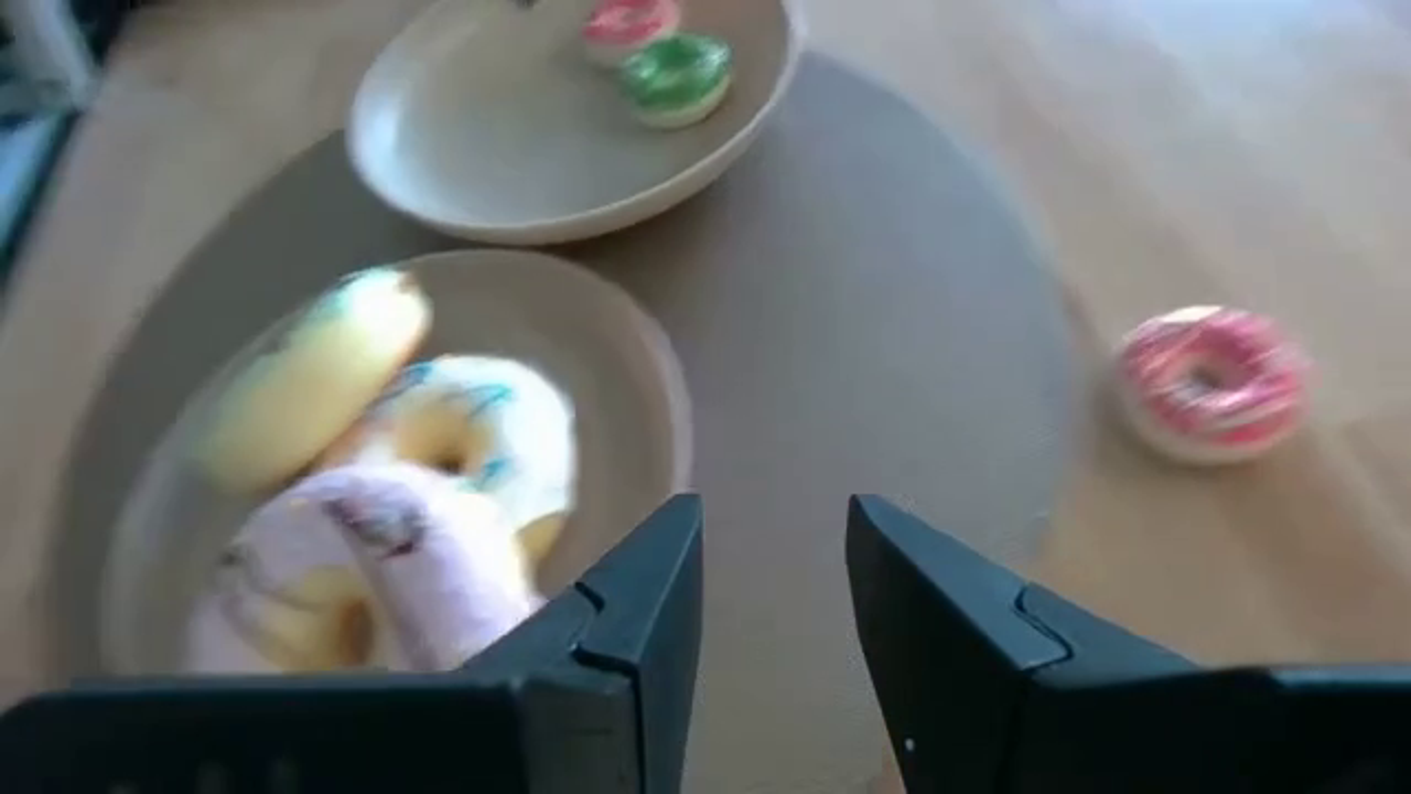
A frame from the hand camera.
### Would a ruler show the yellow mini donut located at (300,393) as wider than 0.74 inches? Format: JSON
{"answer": true}

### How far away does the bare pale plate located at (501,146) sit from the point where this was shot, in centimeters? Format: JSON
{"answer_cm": 32.3}

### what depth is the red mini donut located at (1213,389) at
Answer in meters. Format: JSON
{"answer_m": 0.200}

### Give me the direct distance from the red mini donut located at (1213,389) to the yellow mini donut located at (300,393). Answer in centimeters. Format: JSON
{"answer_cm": 25.5}

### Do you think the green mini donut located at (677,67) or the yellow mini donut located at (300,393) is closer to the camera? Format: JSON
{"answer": "yellow mini donut"}

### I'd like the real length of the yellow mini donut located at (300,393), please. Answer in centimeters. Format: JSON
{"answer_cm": 8.1}

